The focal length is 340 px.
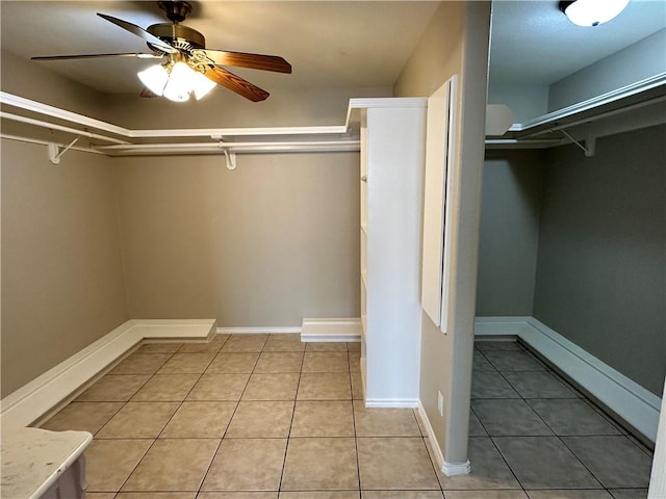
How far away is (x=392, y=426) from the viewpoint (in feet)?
7.32

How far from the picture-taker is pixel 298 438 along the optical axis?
2.12 meters

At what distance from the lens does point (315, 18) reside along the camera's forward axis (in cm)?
195

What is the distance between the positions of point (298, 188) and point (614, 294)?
2.74 m

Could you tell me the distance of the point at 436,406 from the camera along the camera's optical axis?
2.00 meters

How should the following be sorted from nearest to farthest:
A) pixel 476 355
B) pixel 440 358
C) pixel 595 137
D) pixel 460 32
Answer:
pixel 460 32 < pixel 440 358 < pixel 595 137 < pixel 476 355

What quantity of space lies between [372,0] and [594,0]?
1.04m

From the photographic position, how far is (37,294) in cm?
249

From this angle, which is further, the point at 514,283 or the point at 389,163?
the point at 514,283

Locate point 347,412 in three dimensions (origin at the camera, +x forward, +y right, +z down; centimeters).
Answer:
(238, 10, 113)

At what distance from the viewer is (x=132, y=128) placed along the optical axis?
332cm

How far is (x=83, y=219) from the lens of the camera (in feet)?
9.75

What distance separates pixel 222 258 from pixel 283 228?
2.34ft

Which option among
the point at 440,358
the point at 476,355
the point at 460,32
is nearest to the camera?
the point at 460,32

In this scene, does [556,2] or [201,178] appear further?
[201,178]

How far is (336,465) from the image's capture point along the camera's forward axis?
191 centimetres

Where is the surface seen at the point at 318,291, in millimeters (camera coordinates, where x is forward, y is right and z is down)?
(3623, -148, 443)

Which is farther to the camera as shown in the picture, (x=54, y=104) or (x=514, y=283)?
(x=514, y=283)

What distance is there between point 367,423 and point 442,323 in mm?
940

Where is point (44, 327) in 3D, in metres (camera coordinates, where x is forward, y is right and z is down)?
(2.54, -2.13, 0.58)

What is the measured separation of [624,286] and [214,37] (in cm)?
325

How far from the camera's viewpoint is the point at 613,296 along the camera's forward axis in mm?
2529

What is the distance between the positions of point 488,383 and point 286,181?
8.28 ft
